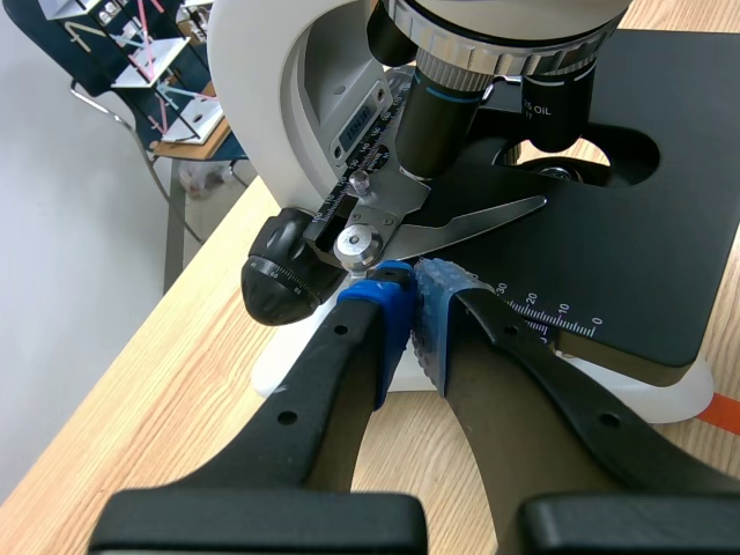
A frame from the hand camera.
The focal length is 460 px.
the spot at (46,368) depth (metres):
1.062
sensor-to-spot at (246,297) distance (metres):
0.236
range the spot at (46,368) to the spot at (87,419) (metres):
0.839
